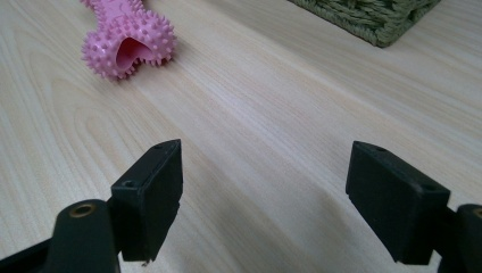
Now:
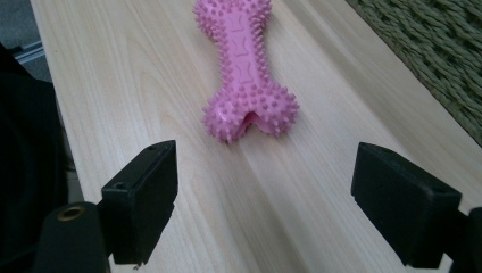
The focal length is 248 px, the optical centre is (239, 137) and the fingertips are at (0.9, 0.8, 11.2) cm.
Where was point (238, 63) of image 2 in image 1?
[111, 5]
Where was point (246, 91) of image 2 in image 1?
[118, 22]
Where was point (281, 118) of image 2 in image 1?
[160, 41]
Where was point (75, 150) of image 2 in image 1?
out of view
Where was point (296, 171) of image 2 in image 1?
[188, 87]
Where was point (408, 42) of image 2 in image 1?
out of view
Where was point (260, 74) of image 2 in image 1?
[132, 8]
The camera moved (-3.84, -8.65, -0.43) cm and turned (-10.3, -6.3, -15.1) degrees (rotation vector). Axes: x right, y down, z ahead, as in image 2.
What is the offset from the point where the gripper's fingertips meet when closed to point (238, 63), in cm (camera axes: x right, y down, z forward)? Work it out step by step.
Match in image 1: (111, 5)
Lens distortion: small
With the camera's turn undone = (111, 5) rotated by (10.3, 6.3, 15.1) degrees = (177, -80)
Shift in y = -80 - 63 = -143 px
Pixels from centre = -80 - 137 = -217 px
Depth = (focal length * move down - pixels from centre * move ahead) / shift = (248 * (-8.65) - (-217) * (-0.43)) / (-143) = (-2145.2 - 93.31) / (-143) = -2238.51 / (-143) = 15.7 cm
Right of the camera = (x - centre x) * depth / focal length = (238 - 239) * 15.7 / 248 = -0.1 cm
Down from the camera = (y - centre y) * depth / focal length = (63 - 137) * 15.7 / 248 = -4.7 cm
Offset = (right, down, depth) - fingertips = (-0.1, -4.7, 15.7) - (0.9, 0.8, 11.2) = (-1.0, -5.5, 4.5) cm
If I closed now, would that point be between the fingertips? no
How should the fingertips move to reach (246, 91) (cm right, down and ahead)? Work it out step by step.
Match in image 1: (118, 22)
Lens distortion: small
With the camera's turn undone = (118, 22) rotated by (10.3, 6.3, 15.1) degrees = (180, -58)
Shift in y = -58 - 91 = -149 px
Pixels from centre = -58 - 137 = -195 px
Depth = (focal length * move down - pixels from centre * move ahead) / shift = (248 * (-8.65) - (-195) * (-0.43)) / (-149) = (-2145.2 - 83.85) / (-149) = -2229.05 / (-149) = 15.0 cm
Right of the camera = (x - centre x) * depth / focal length = (246 - 239) * 15.0 / 248 = 0.4 cm
Down from the camera = (y - centre y) * depth / focal length = (91 - 137) * 15.0 / 248 = -2.8 cm
Offset = (right, down, depth) - fingertips = (0.4, -2.8, 15.0) - (0.9, 0.8, 11.2) = (-0.5, -3.6, 3.8) cm
If I closed now, would that point be between the fingertips? no
